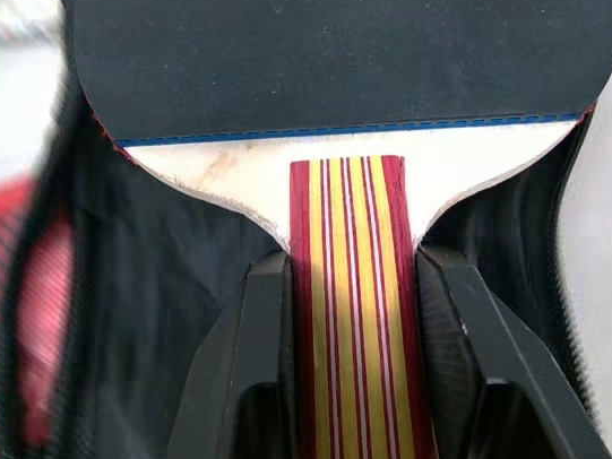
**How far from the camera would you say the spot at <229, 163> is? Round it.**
11cm

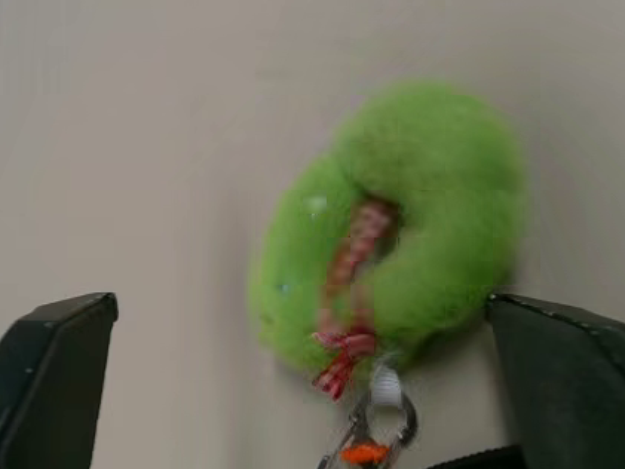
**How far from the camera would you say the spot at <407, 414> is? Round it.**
12cm

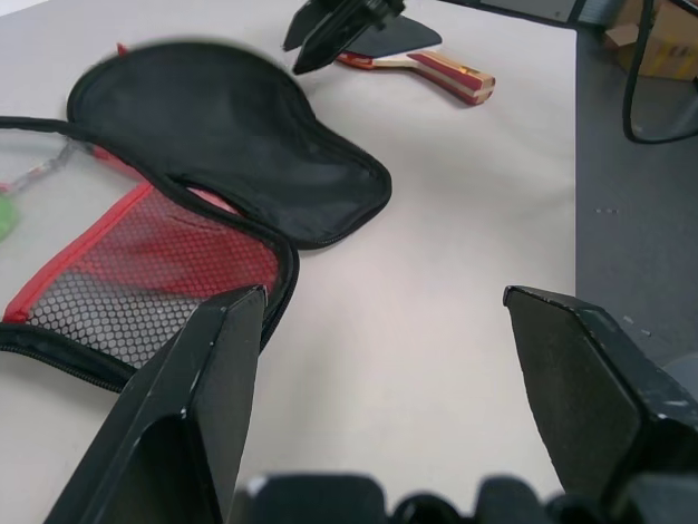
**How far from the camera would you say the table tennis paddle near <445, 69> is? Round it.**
44cm

